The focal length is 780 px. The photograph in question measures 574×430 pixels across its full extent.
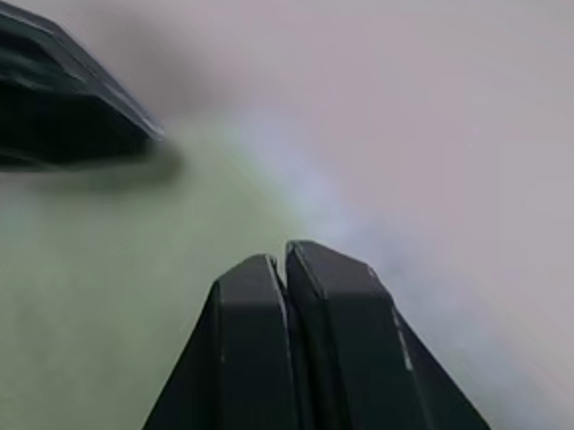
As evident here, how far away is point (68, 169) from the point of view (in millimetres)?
151

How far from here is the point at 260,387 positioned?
67mm

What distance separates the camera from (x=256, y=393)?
67mm

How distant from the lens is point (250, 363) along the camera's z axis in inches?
2.74

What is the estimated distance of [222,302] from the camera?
7.9 centimetres

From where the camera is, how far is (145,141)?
0.480 feet

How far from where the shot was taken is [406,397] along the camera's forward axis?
0.222 feet
